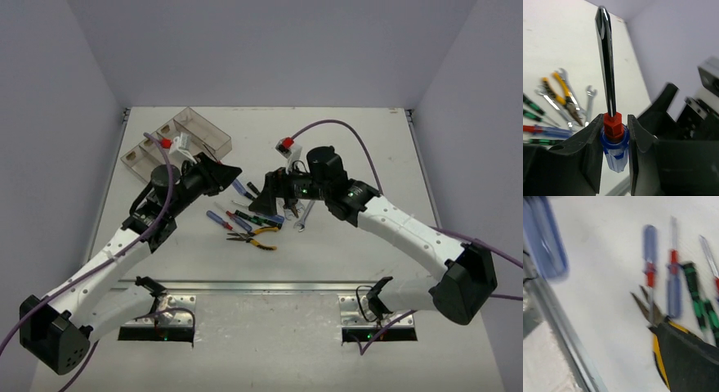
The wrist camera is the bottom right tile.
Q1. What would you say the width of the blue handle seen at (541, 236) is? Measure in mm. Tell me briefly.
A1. 19 millimetres, roughly.

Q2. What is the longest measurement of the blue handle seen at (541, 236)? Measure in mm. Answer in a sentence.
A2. I'd guess 50 millimetres.

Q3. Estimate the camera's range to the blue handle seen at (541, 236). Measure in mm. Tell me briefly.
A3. Roughly 130 millimetres.

